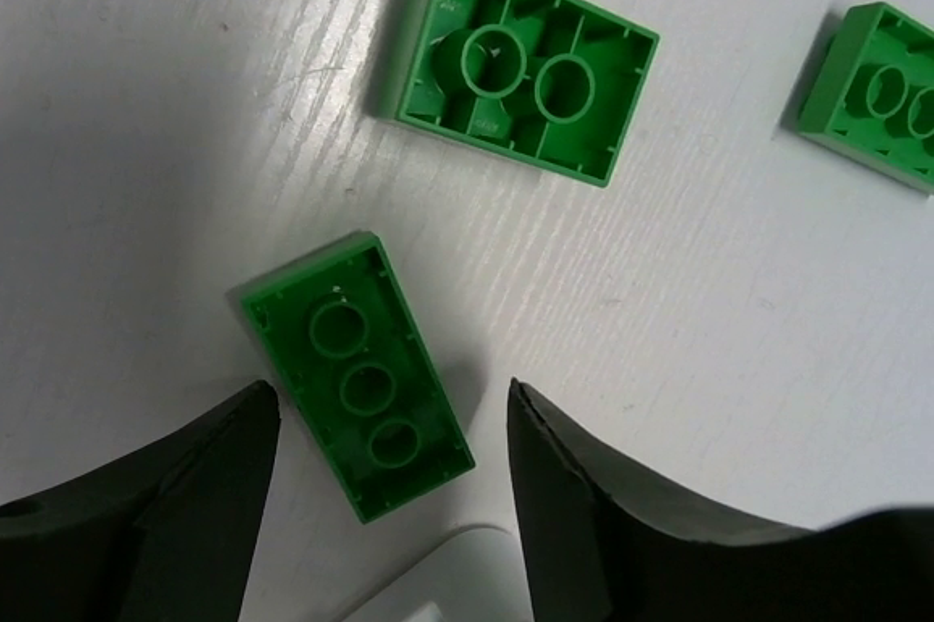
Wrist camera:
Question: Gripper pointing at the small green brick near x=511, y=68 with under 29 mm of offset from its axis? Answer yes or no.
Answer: no

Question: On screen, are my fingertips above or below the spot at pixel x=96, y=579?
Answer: above

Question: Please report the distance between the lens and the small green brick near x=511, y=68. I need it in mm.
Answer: around 122 mm

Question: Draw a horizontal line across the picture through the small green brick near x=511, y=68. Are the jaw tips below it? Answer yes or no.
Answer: yes

